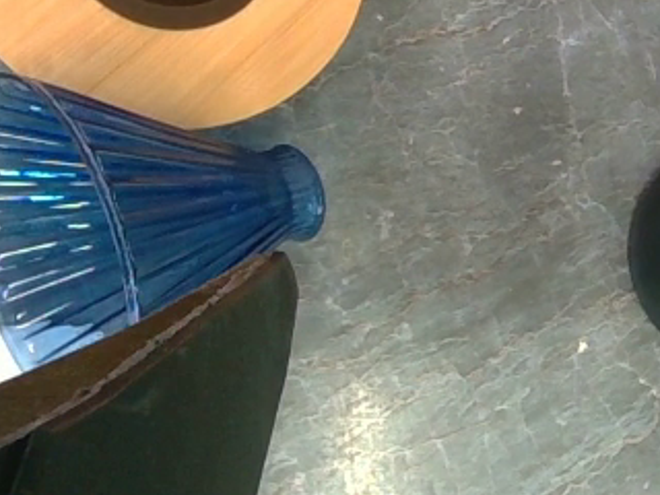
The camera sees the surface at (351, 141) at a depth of 319 mm.
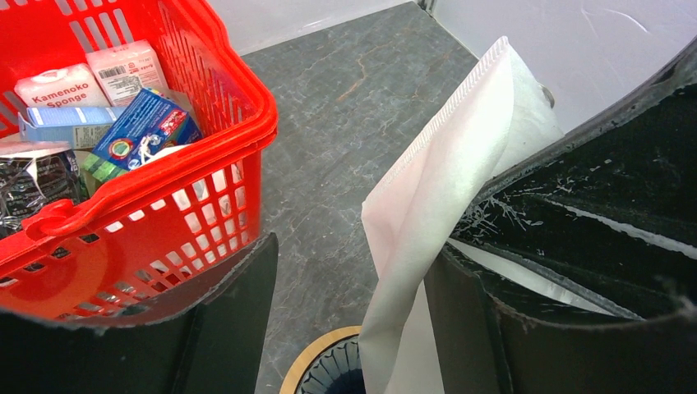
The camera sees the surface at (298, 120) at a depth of 552 mm.
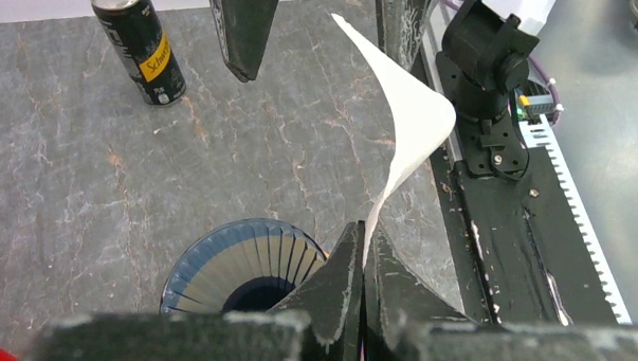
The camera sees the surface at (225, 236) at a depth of 285 mm.
